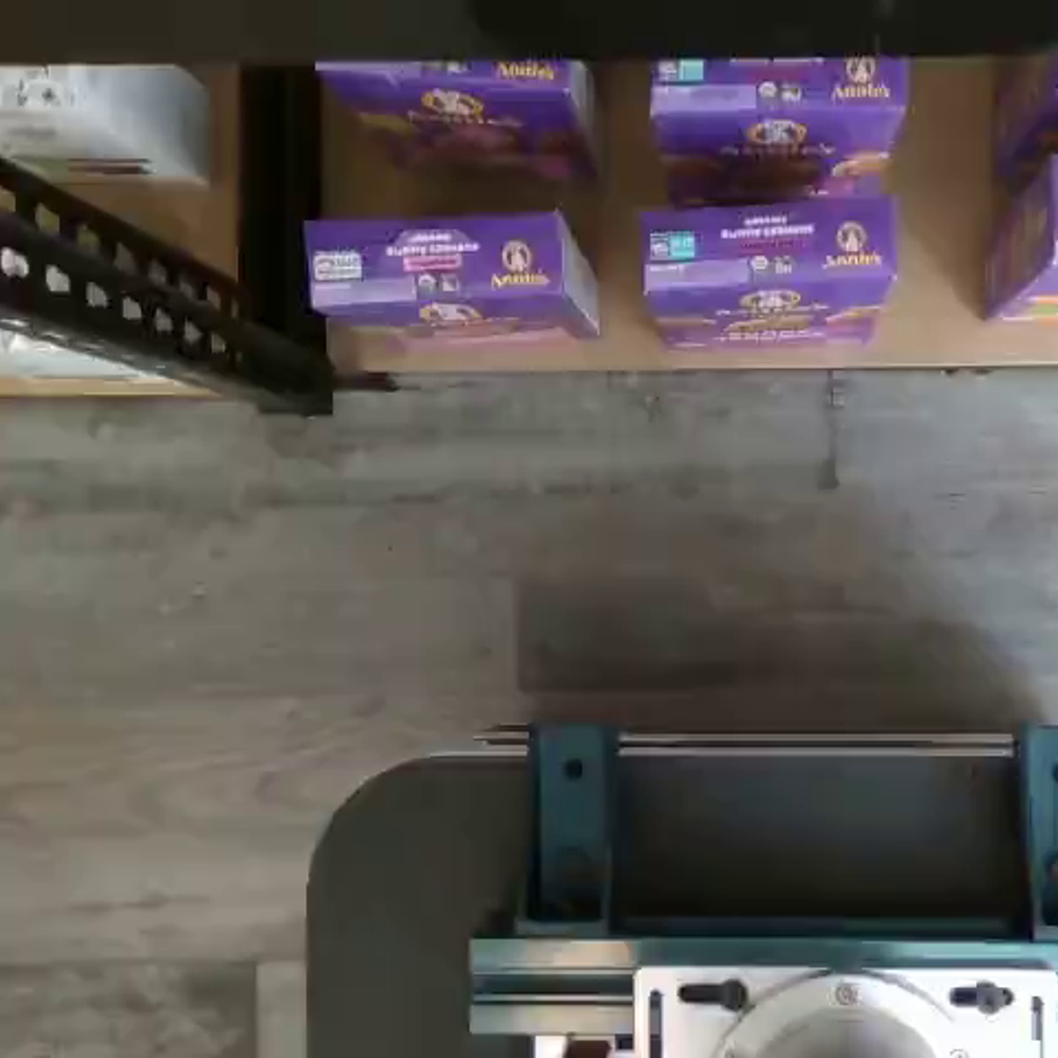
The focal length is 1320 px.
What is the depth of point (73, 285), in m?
0.627
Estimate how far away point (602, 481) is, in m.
1.004
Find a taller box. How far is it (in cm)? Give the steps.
Location: (750, 131)
Opposite edges: (655, 132), (898, 129)
Apparent size = √((898 - 655)² + (132 - 129)²) = 243 px
Physical size ≈ 13.7 cm
Distance from the camera = focal length × physical size / apparent size = 1320 × 13.7 / 243 = 74.4 cm
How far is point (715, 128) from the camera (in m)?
0.752
